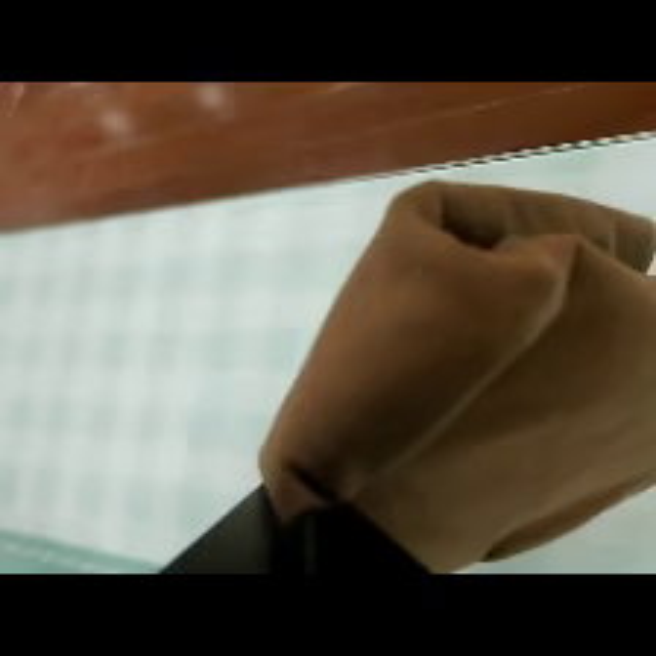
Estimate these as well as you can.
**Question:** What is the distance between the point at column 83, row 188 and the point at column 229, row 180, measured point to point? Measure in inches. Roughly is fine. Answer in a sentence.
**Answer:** In the real scene, the point at column 83, row 188 and the point at column 229, row 180 are separated by 9 inches, point to point.

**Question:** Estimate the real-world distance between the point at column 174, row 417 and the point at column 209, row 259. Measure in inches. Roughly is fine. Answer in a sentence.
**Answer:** The Euclidean distance from the point at column 174, row 417 to the point at column 209, row 259 measures 7 inches.

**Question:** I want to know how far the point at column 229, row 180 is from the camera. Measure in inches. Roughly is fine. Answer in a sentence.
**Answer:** Seen from the camera, the point at column 229, row 180 lies at a depth of 27 inches.

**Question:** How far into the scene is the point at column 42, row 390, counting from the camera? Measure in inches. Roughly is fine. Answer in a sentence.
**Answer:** Seen from the camera, the point at column 42, row 390 lies at a depth of 32 inches.

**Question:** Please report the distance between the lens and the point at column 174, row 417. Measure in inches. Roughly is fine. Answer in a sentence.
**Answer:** From the lens, the point at column 174, row 417 is about 27 inches away.

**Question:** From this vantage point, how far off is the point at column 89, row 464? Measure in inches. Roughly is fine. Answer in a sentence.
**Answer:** The camera is separated from the point at column 89, row 464 by 29 inches.

